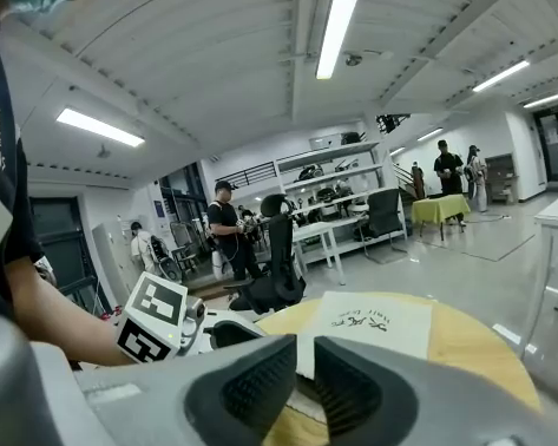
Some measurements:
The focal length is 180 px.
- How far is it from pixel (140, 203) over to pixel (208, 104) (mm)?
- approx. 3095 mm
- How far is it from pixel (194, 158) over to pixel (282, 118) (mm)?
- approx. 1999 mm
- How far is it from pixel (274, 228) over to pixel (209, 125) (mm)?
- approx. 2966 mm
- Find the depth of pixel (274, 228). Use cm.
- approx. 121.2 cm
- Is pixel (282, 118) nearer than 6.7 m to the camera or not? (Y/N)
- Y
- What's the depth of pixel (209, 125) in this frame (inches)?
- approx. 123.6 in
